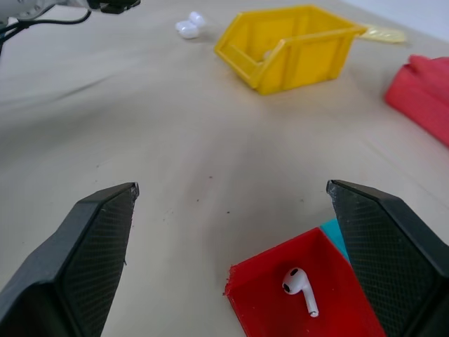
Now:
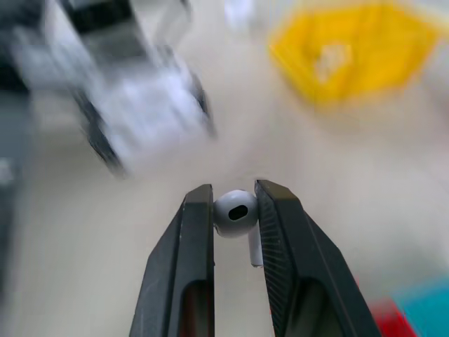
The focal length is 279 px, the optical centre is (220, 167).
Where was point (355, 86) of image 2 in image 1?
[293, 76]
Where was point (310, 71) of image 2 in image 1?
[252, 63]
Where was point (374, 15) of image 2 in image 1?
[303, 23]
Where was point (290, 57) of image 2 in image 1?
[234, 55]
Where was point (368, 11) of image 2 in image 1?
[298, 20]
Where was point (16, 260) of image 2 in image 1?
out of view
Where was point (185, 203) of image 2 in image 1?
on the gripper
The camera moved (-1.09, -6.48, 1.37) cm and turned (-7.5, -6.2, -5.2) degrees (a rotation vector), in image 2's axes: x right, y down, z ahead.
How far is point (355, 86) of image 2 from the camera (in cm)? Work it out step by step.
In image 1: (293, 76)
Lens distortion: small
With the camera's turn undone = (293, 76) rotated by (7.5, 6.2, 5.2) degrees = (342, 38)
Parallax in y = 38 - 86 = -48 px
Pixels from centre = 38 - 167 = -129 px
Depth = (focal length * move down - pixels from centre * move ahead) / parallax = (279 * (-6.48) - (-129) * 1.37) / (-48) = (-1807.92 - (-176.73)) / (-48) = -1631.19 / (-48) = 34.0 cm
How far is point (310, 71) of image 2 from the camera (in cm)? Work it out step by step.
In image 1: (252, 63)
Lens distortion: small
With the camera's turn undone = (252, 63) rotated by (7.5, 6.2, 5.2) degrees = (298, 21)
Parallax in y = 21 - 71 = -50 px
Pixels from centre = 21 - 167 = -146 px
Depth = (focal length * move down - pixels from centre * move ahead) / parallax = (279 * (-6.48) - (-146) * 1.37) / (-50) = (-1807.92 - (-200.02)) / (-50) = -1607.9 / (-50) = 32.2 cm
